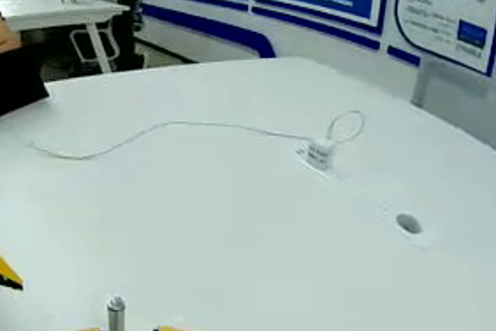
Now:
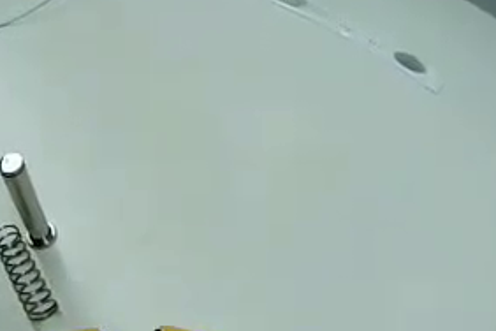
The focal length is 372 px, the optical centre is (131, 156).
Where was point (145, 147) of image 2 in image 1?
[192, 292]
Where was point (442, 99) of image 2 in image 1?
[430, 257]
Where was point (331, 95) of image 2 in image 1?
[336, 259]
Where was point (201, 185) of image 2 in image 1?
[229, 325]
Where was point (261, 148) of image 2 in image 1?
[275, 301]
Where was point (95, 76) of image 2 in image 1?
[157, 227]
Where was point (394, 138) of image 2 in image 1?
[380, 294]
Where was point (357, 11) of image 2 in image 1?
[375, 172]
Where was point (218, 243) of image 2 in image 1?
out of view
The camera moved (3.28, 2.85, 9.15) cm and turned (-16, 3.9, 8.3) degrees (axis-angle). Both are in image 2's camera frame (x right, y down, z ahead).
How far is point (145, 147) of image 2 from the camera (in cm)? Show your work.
Match in image 1: (192, 292)
Lens distortion: too large to triangulate
Estimated depth ≈ 23.8 cm
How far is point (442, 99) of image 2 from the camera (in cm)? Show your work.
Match in image 1: (430, 257)
Lens distortion: too large to triangulate
Estimated depth ≈ 26.3 cm
